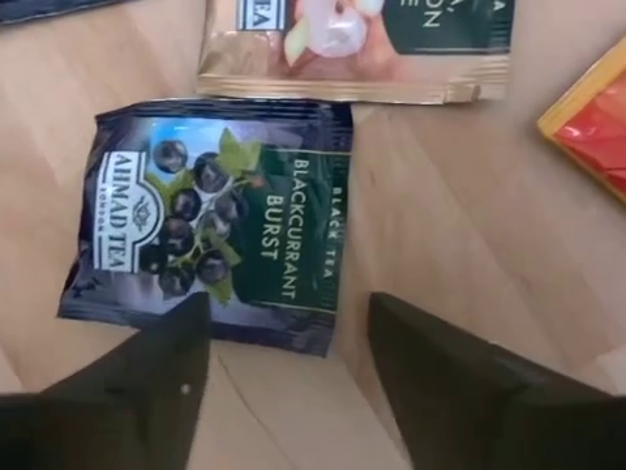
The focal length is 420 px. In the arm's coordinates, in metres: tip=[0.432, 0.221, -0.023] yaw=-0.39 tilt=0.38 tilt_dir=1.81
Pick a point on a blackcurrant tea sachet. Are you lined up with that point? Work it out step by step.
Blackcurrant tea sachet: at (214, 217)
Where the gripper would land: (295, 309)
Offset right in the image ≈ -0.014 m
Offset up in the image ≈ 0.023 m
Image right, in the arm's axes = (cos(yaw), sin(yaw)) = (cos(-0.39), sin(-0.39)) = (0.925, -0.380)
Image up, in the arm's axes = (-sin(yaw), cos(yaw)) = (0.380, 0.925)
Move = offset right · image right + offset up · image up = -0.014 · (0.925, -0.380) + 0.023 · (0.380, 0.925) = (-0.004, 0.027) m
New position = tip + move = (0.432, 0.221) + (-0.004, 0.027) = (0.428, 0.248) m
Length of the move = √((-0.004)² + 0.027²) = 0.027 m
Lined up (within 0.02 m)? 0.027 ≥ 0.02, so no
